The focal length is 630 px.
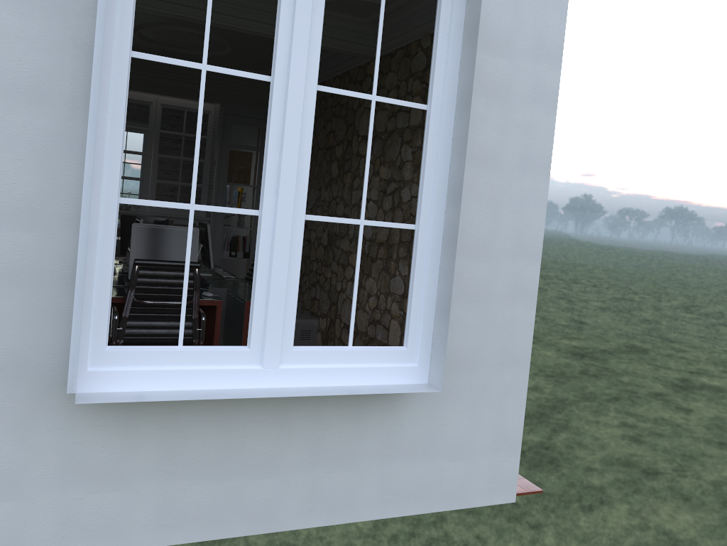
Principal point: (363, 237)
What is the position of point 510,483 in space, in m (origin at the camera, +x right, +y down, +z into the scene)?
(0.78, 1.30, 3.35)

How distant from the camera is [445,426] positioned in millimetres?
3151

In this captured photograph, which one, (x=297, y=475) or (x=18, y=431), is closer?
(x=18, y=431)

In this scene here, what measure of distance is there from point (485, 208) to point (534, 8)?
105cm

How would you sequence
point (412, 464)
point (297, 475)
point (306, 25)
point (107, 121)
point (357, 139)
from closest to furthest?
point (107, 121)
point (306, 25)
point (297, 475)
point (412, 464)
point (357, 139)

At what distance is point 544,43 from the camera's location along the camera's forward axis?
3227mm

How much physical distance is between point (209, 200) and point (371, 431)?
5.74 m

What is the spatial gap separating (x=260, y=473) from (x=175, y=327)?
1.72 m

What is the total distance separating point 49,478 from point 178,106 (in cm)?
635

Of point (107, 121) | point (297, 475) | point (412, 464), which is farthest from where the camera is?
point (412, 464)

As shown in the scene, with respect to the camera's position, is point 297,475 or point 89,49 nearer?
point 89,49

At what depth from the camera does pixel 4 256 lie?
7.57 feet

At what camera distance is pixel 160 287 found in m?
4.08

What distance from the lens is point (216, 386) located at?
2527 mm

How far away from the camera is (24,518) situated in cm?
240

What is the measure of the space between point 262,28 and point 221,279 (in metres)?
2.22

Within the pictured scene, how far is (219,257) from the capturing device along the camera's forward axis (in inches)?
319

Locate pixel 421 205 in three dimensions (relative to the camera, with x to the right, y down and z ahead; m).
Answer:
(0.26, -0.15, 2.87)

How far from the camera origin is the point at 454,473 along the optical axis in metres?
3.19

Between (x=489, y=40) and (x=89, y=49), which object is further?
(x=489, y=40)

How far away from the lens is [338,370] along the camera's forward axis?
274cm

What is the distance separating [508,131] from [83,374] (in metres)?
2.22

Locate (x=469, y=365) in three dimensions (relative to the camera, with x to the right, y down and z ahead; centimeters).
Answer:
(54, 64, 318)
